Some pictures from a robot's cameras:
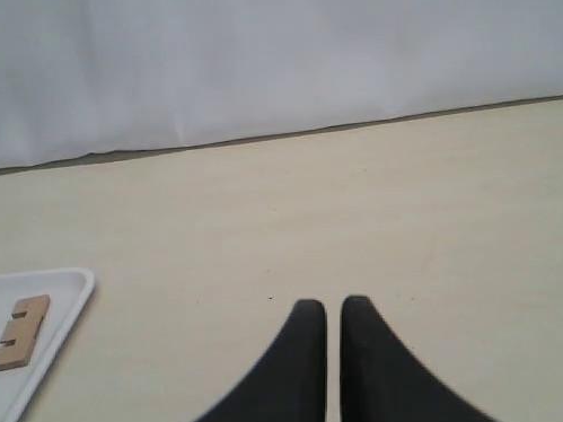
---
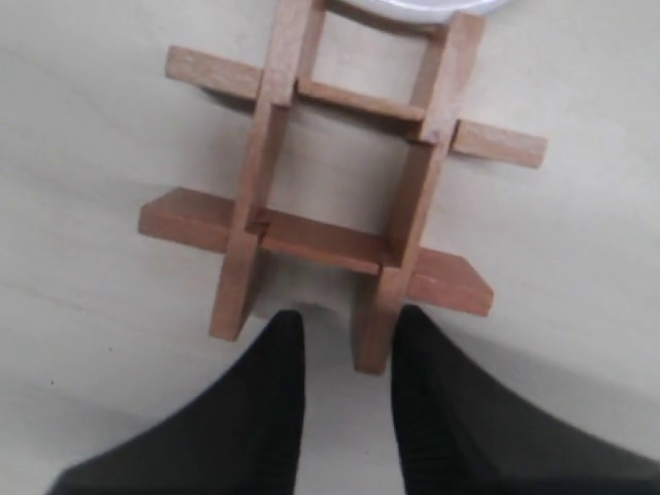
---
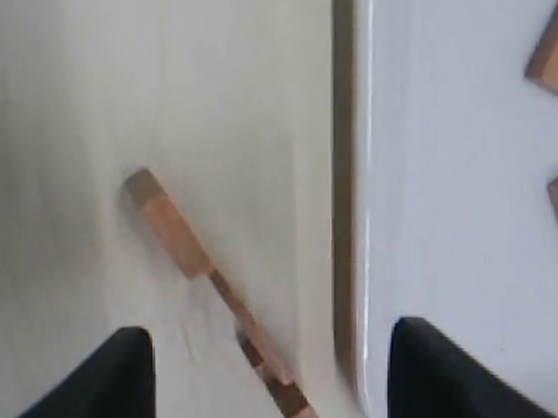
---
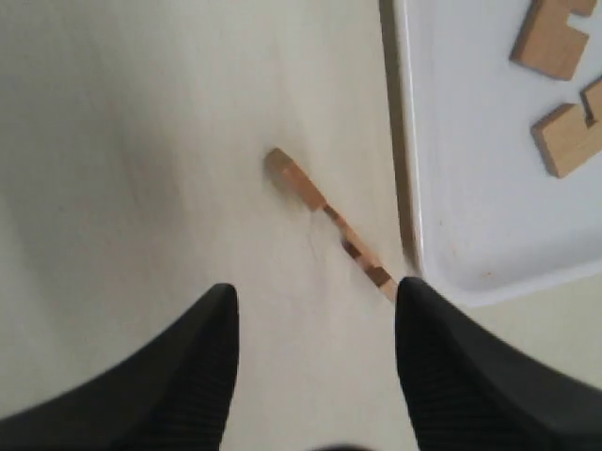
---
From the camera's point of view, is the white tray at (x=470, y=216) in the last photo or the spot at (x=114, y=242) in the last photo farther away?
white tray at (x=470, y=216) in the last photo

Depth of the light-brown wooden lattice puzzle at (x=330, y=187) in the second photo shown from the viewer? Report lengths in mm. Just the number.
128

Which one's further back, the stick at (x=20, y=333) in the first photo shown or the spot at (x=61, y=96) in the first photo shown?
spot at (x=61, y=96) in the first photo shown

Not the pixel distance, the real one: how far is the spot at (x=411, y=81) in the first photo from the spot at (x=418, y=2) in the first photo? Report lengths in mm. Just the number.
89

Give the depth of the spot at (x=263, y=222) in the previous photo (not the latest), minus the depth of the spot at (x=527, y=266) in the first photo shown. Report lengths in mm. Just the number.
-256

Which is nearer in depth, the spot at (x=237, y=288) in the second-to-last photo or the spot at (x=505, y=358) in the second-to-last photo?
spot at (x=237, y=288) in the second-to-last photo

